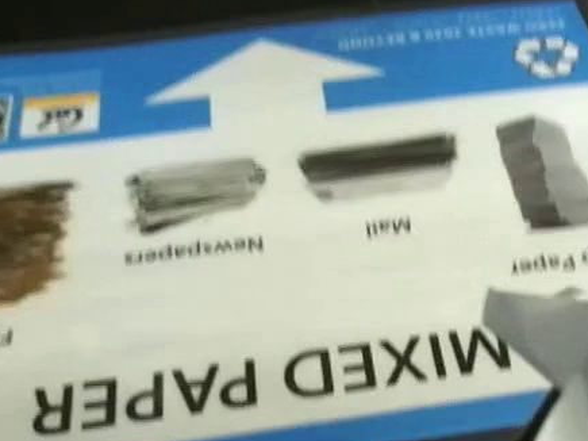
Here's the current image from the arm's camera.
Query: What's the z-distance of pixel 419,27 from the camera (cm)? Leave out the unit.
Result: 43.1
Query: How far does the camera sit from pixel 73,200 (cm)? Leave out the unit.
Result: 37.3
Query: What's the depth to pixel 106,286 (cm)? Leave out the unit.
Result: 34.1
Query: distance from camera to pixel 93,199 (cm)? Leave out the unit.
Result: 37.2
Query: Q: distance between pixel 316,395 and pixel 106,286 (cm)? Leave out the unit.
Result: 8.5
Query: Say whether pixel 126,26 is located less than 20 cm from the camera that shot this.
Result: no
